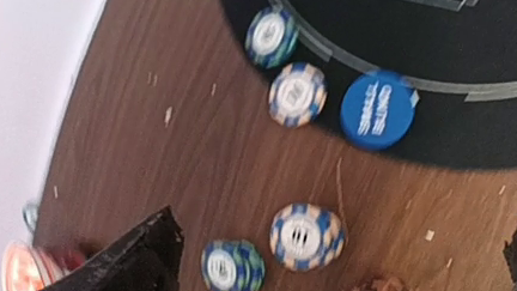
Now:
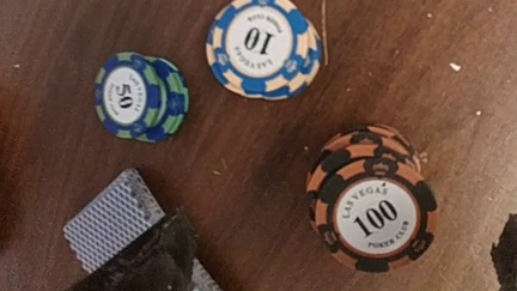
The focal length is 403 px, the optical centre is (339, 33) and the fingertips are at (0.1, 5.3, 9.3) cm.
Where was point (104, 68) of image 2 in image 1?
[205, 250]
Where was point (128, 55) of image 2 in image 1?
[220, 242]
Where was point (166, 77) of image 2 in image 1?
[248, 256]
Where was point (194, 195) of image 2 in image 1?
out of view
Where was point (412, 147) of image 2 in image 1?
[405, 289]
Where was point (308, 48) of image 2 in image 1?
[331, 237]
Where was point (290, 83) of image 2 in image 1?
[324, 260]
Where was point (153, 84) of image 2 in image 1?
[240, 263]
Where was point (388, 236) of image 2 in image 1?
out of view
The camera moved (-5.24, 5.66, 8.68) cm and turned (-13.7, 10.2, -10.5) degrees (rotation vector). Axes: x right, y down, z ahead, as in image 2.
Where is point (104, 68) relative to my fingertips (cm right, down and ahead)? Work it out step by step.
In image 1: (205, 250)
Lens distortion: too large to triangulate
Estimated depth ~ 17.1 cm
Right of the camera ~ -11.3 cm
Down from the camera ~ 1.7 cm
Offset = (right, down, depth) - fingertips = (-11.3, 1.7, 17.1) - (0.1, 5.3, 9.3) = (-11.4, -3.6, 7.8) cm
Between the fingers? no
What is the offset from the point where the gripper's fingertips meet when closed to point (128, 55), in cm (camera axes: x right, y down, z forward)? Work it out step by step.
In image 1: (220, 242)
Lens distortion: too large to triangulate
Estimated depth ~ 16.9 cm
Right of the camera ~ -9.8 cm
Down from the camera ~ 1.0 cm
Offset = (right, down, depth) - fingertips = (-9.8, 1.0, 16.9) - (0.1, 5.3, 9.3) = (-9.9, -4.3, 7.6) cm
Between the fingers? no
